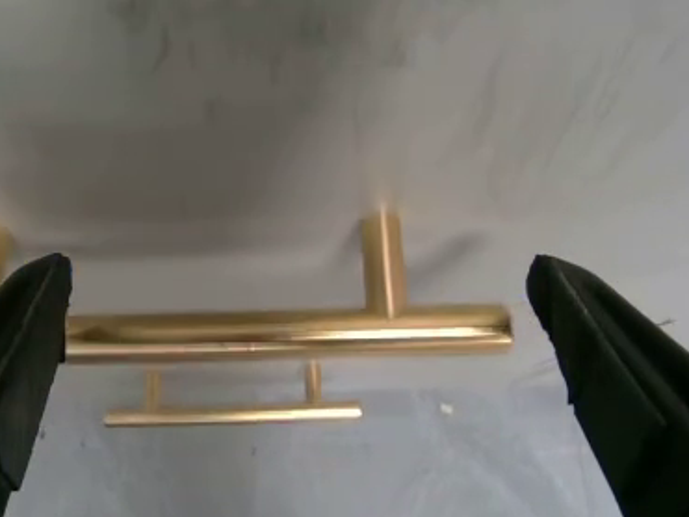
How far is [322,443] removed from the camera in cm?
55.7

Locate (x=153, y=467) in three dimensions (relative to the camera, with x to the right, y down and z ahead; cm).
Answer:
(-16.9, 18.6, 52.5)

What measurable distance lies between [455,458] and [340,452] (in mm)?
105

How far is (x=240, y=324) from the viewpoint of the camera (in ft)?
0.505

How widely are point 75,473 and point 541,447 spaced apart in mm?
420

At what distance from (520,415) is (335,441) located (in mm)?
175

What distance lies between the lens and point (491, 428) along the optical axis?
1.924 ft

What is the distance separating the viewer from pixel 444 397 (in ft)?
1.919

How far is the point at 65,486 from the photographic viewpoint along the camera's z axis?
505 millimetres

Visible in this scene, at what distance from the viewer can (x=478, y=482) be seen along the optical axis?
1.866 ft

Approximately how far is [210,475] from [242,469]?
2.8 centimetres

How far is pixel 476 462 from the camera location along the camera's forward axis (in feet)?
1.885

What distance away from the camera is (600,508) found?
57.8 cm

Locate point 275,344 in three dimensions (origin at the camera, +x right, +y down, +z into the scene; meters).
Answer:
(-0.018, 0.022, 0.155)

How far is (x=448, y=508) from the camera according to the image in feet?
1.825

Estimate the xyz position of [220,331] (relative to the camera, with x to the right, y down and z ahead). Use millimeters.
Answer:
(-31, 19, 153)
